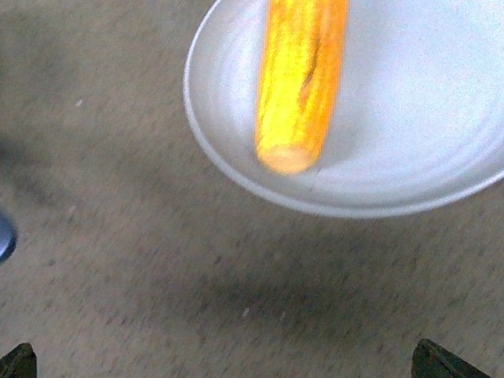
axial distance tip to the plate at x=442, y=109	0.20 meters
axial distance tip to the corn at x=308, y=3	0.23 meters
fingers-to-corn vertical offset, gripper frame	0.06 meters up
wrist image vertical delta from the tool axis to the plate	0.01 meters up
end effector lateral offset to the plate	0.15 meters right
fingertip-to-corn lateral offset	0.06 meters right
